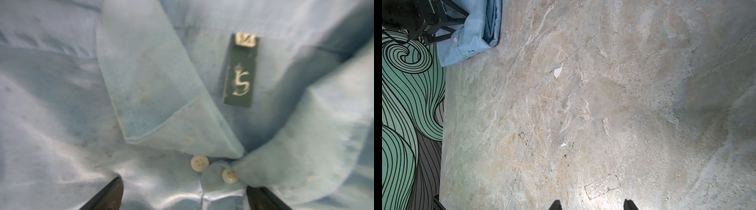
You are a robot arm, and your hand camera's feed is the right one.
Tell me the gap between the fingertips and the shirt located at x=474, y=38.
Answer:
0.424 meters
